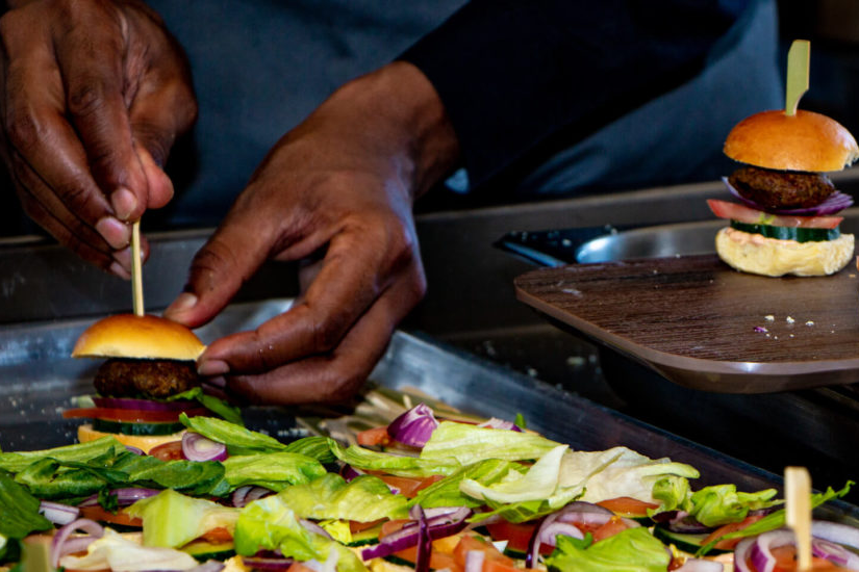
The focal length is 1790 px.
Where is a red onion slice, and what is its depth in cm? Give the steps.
Pixel: (815, 210)
Endpoints: (732, 195), (853, 204)
Span in the image = √((853 − 732)² + (204 − 195)²) = 121 px
True span ≈ 5.4 cm
Depth = focal length × true span ÷ span in the image = 1790 × 5.4 ÷ 121 = 79.9 cm
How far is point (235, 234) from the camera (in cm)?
73.3
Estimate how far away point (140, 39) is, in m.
0.831
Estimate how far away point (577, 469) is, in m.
0.622
